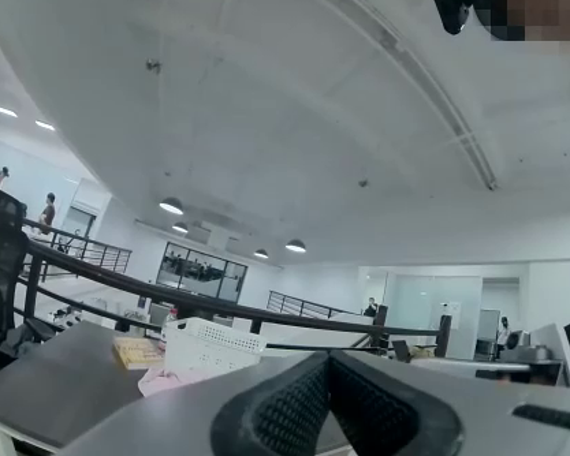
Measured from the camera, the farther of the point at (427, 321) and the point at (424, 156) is the point at (427, 321).
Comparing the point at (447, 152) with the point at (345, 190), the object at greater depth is the point at (345, 190).
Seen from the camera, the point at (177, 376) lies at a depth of fifty-three centimetres.
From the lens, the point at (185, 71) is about two hundred forty-seven centimetres away.
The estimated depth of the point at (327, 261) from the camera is five hundred eleven centimetres.
